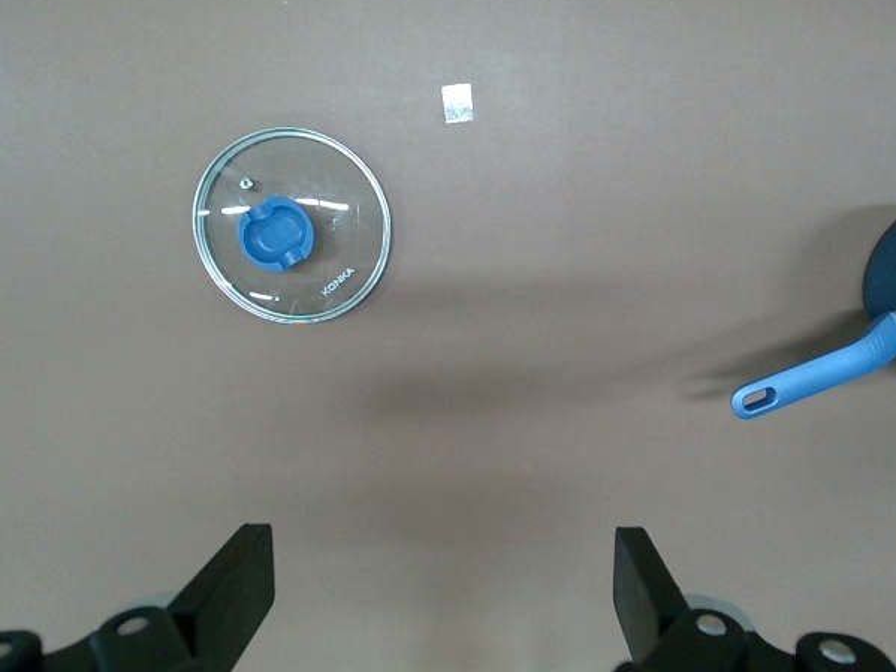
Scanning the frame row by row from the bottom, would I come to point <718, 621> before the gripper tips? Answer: Yes.
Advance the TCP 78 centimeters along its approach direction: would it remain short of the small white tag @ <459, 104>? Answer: No.
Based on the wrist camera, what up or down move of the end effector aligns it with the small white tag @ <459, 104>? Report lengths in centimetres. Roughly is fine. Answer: Up 22 centimeters.
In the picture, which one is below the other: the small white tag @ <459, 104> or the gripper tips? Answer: The gripper tips.
